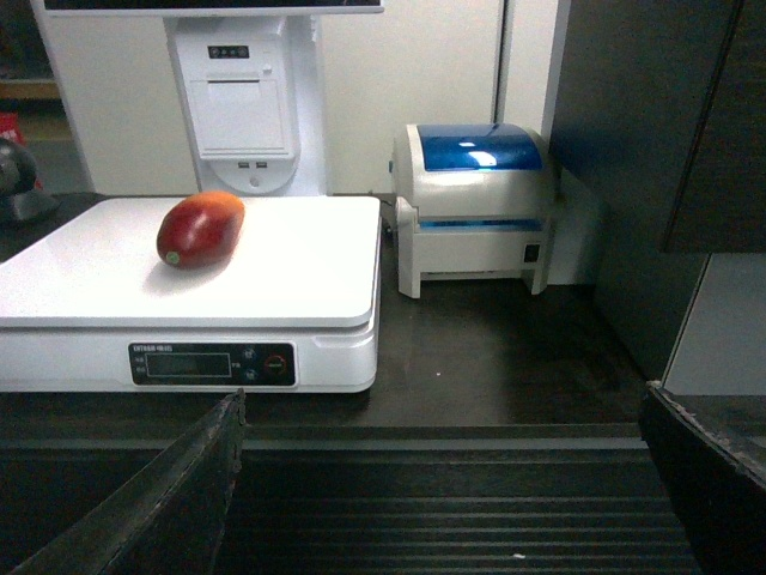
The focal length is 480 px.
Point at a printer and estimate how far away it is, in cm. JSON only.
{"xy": [475, 204], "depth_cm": 50.6}
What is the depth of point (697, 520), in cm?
8.3
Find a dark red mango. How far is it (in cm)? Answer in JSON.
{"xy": [200, 229], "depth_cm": 40.7}
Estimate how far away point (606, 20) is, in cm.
36.8
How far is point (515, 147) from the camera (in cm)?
51.9
